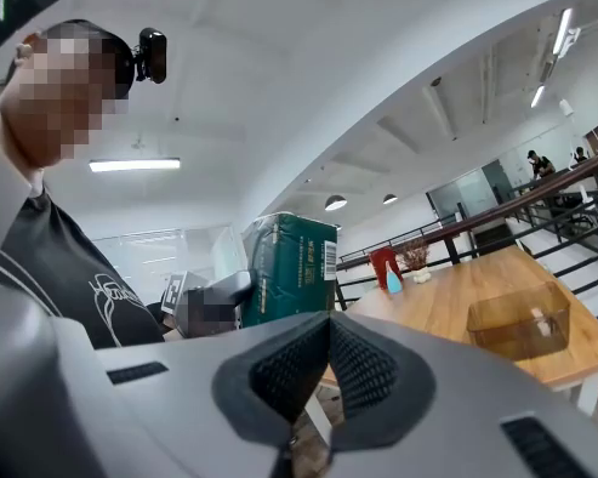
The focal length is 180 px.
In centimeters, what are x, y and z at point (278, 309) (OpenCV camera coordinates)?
(-2.2, 7.1, 18.1)

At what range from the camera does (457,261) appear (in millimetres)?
1054

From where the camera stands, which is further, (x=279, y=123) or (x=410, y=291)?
(x=279, y=123)

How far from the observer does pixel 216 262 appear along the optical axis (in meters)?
3.558

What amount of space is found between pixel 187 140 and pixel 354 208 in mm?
6884

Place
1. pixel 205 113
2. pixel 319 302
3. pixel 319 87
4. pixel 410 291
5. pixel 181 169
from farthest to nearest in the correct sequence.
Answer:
1. pixel 181 169
2. pixel 205 113
3. pixel 319 87
4. pixel 410 291
5. pixel 319 302

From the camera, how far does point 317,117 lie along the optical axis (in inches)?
74.96

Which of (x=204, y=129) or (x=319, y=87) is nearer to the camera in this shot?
(x=319, y=87)

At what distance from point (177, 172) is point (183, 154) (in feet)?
1.434

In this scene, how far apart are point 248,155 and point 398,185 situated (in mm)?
6203

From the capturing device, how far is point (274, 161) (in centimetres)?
273.2

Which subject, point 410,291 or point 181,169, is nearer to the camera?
point 410,291

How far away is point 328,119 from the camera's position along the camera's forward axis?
178.1 cm

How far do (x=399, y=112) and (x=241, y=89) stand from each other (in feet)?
11.663

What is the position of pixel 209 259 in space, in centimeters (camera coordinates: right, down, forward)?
(-175.4, 40.5, 348.9)

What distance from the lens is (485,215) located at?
2.792 ft

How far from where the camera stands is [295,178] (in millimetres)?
2370

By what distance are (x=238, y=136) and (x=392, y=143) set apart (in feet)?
14.602

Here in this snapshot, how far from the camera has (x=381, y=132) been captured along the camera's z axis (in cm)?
407.9

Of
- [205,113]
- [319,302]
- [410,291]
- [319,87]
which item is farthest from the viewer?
[205,113]

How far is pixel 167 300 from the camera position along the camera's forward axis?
0.263m

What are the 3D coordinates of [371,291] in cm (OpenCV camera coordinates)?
(52.8, 40.1, 126.8)

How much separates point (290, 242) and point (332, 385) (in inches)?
21.57
